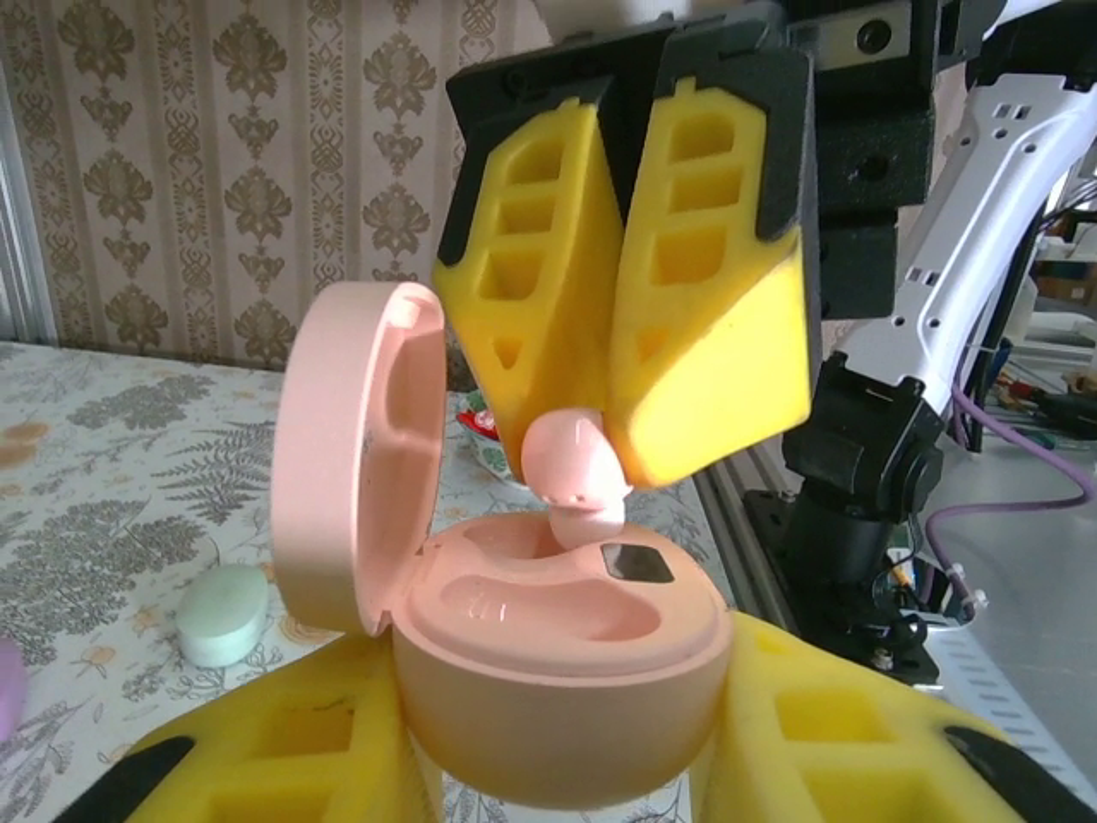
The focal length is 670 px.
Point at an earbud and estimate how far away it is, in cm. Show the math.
Position in the image: (575, 467)
Edge pixels: (547, 413), (601, 539)
Apparent size = sqrt((601 - 547)**2 + (539 - 413)**2) = 137 px
True size ~ 2.0 cm
Depth = focal length * true size / apparent size = 670 * 2.0 / 137 = 9.8 cm
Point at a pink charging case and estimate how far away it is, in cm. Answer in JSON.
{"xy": [557, 643], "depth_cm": 6.4}
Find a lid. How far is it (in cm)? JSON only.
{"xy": [352, 455], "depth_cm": 5.8}
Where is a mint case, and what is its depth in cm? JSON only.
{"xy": [223, 614], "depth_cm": 34.0}
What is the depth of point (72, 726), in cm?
30.0
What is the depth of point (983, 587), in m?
0.48
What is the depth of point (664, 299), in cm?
9.3
